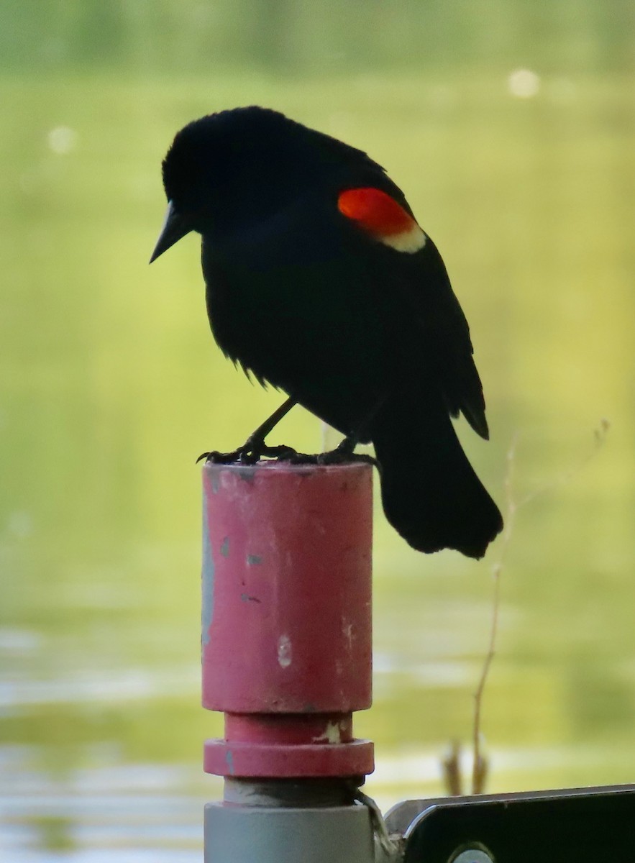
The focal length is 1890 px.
**Question:** How wide does the hand have to open to take the red-winged blackbird @ (337, 307)? I need it in mm.
**Answer:** 92 millimeters

**Question:** Depth estimate for the red-winged blackbird @ (337, 307), please. I need it in mm.
**Answer:** 757 millimeters

